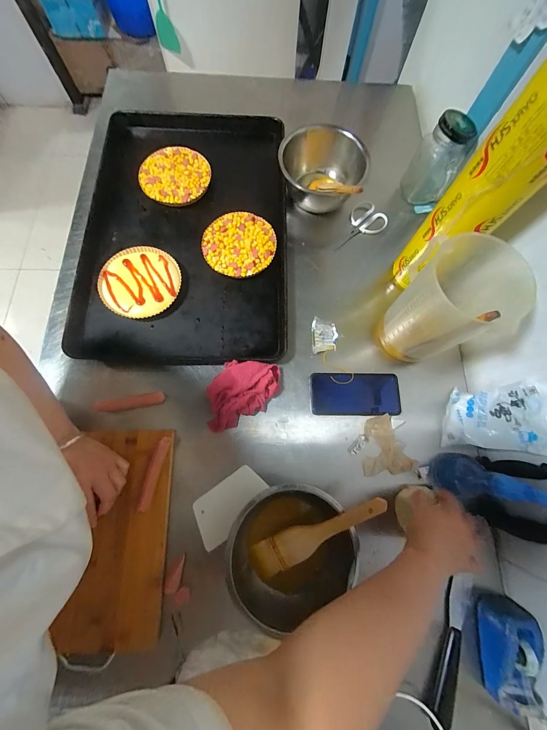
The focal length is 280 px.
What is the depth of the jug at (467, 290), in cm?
44.0
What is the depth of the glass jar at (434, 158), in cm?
55.5
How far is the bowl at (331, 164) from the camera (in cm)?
57.1
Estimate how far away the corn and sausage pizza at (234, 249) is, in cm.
54.8
